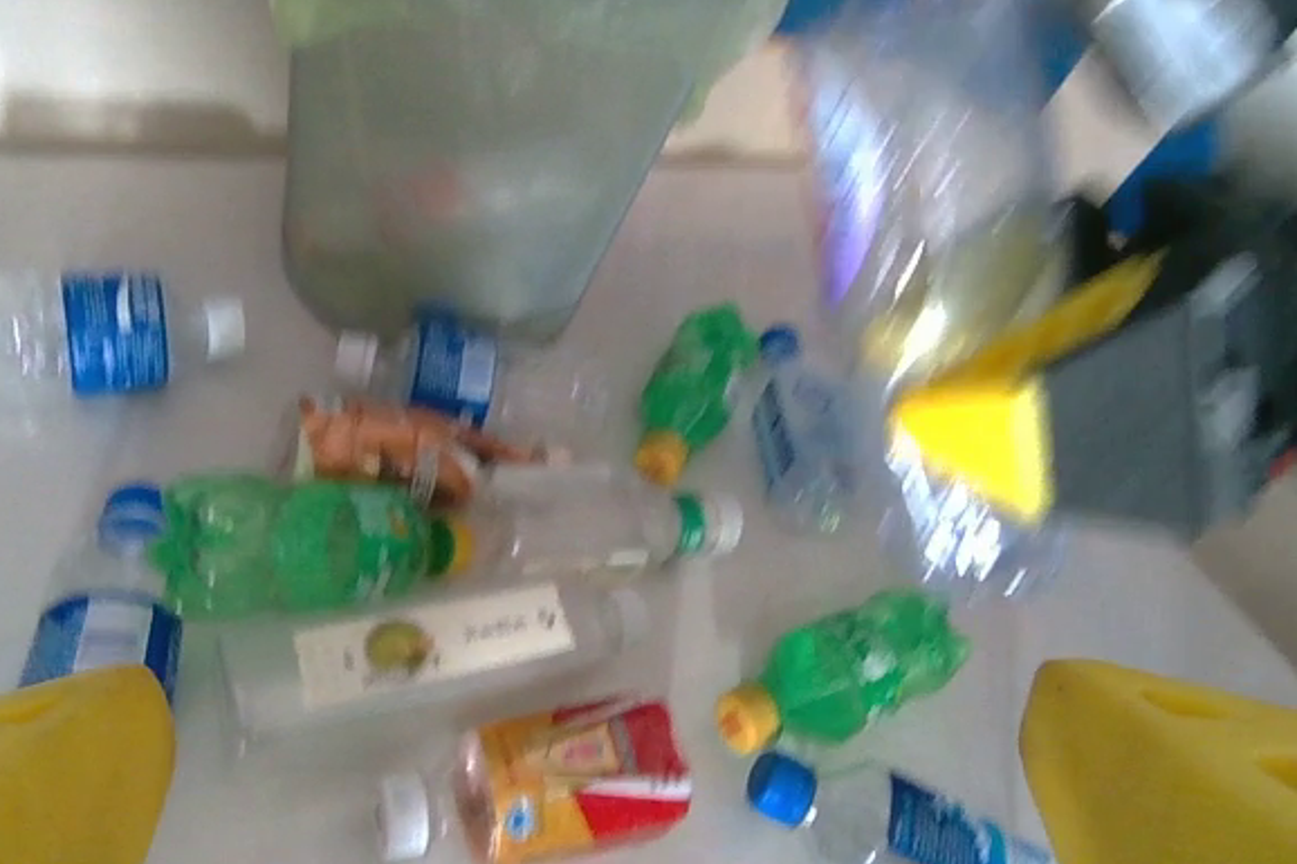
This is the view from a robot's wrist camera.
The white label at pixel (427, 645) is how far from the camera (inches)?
15.0 inches
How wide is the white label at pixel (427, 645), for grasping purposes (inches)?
1.3 inches
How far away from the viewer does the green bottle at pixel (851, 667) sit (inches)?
17.5 inches
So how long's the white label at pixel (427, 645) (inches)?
4.8 inches
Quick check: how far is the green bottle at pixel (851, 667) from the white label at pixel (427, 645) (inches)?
8.5 inches
